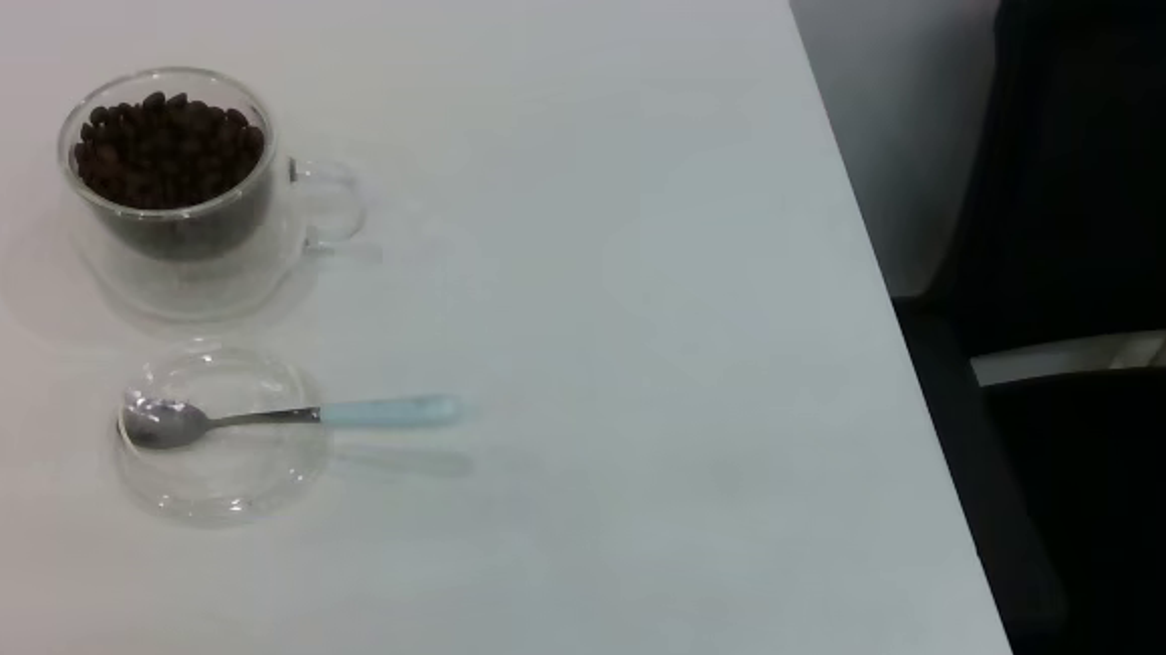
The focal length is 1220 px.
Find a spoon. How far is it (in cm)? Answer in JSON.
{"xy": [160, 424], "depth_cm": 52.6}
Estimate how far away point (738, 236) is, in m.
0.62
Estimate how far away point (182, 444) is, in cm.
52.5
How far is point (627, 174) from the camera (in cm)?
63.6
